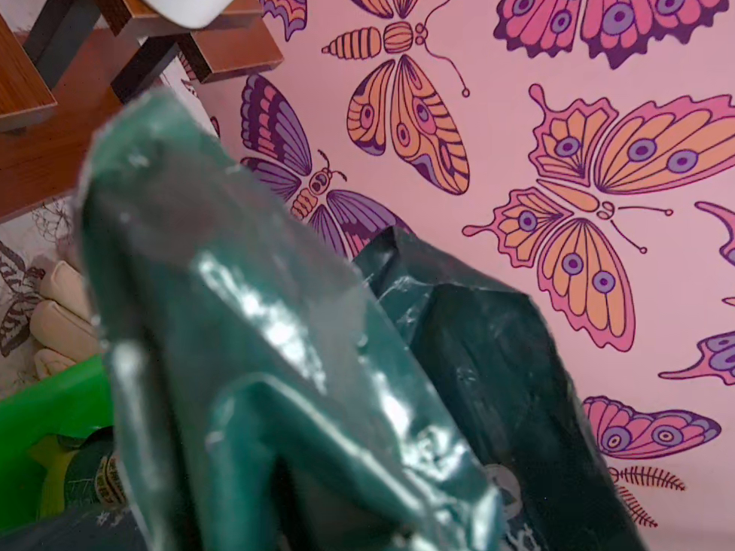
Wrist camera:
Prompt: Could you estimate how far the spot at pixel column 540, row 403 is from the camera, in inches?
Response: 7.9 in

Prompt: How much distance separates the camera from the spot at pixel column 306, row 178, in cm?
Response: 69.0 cm

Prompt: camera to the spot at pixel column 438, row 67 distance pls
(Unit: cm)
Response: 60.2 cm

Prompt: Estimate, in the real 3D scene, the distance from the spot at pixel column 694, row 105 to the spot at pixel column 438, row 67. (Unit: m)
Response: 0.223 m

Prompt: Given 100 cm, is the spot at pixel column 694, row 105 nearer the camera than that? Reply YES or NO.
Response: YES

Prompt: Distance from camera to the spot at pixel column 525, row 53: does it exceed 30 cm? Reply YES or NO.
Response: YES

